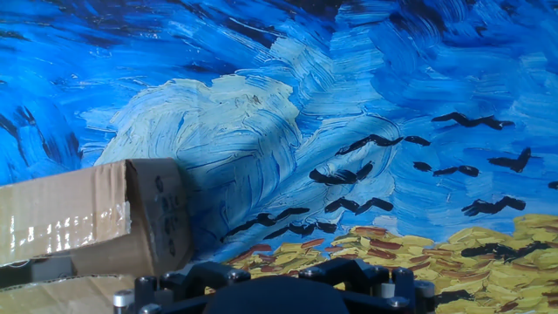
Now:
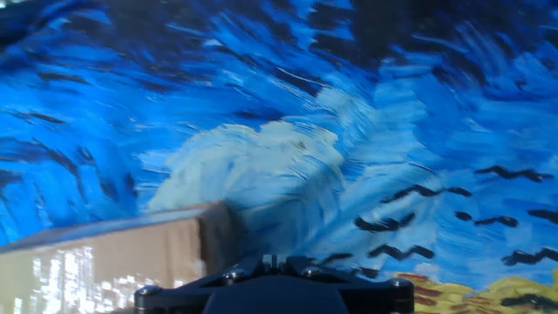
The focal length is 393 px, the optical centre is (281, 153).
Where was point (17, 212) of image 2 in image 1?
out of view
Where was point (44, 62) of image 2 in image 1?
out of view
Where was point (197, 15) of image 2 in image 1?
out of view
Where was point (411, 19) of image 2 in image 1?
out of view
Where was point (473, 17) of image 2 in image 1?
out of view
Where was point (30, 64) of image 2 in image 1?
out of view
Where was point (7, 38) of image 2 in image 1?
out of view
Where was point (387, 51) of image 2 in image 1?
out of view
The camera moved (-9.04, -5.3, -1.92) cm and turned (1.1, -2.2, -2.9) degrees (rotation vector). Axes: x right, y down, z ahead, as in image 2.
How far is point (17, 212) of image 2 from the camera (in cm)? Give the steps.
Same point in image 1: out of view, so can't triangulate
Depth: about 45.0 cm
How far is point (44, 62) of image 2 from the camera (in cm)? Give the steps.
Same point in image 1: out of view, so can't triangulate
Depth: about 45.2 cm
